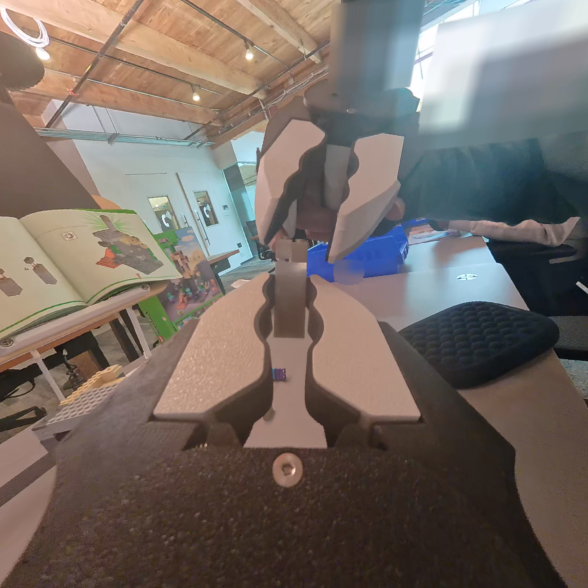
Measured from the camera, the closer of the surface at 585,583 and the surface at 579,480 is the surface at 585,583.
In the comparison between the surface at 569,259 and the surface at 95,583, the closer to the camera is the surface at 95,583.
A straight line from the surface at 569,259 to the surface at 14,255 would be 1.25 meters long.
The depth at the surface at 564,249 is 0.69 meters.
Along the camera's viewing axis, the surface at 117,119 is 4.35 meters out.
The camera's distance to the surface at 14,255 comes out to 0.36 meters.
